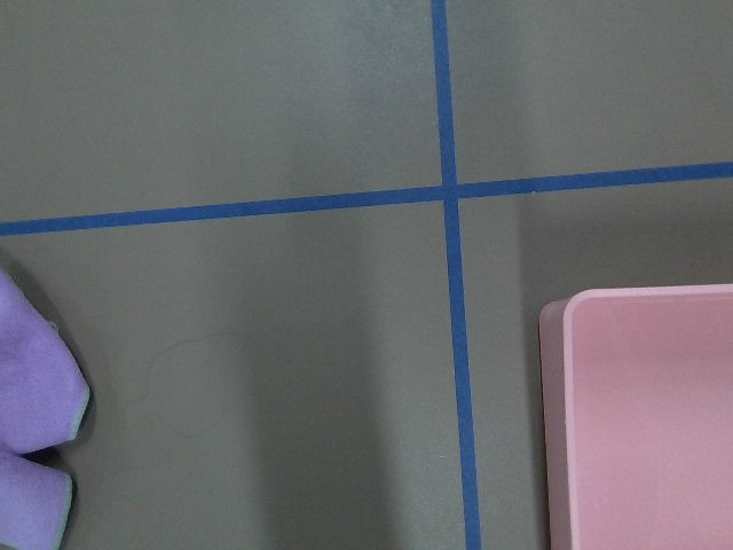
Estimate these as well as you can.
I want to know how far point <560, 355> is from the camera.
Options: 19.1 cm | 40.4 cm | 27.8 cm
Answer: 27.8 cm
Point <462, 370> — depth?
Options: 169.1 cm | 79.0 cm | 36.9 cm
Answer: 36.9 cm
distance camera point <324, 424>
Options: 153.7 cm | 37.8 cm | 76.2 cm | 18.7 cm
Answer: 37.8 cm
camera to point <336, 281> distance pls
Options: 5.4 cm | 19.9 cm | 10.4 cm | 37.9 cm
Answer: 37.9 cm
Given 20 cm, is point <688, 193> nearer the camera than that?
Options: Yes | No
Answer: No
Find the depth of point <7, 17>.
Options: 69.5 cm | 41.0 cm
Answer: 41.0 cm
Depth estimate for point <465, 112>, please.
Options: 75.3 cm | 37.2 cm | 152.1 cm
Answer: 37.2 cm
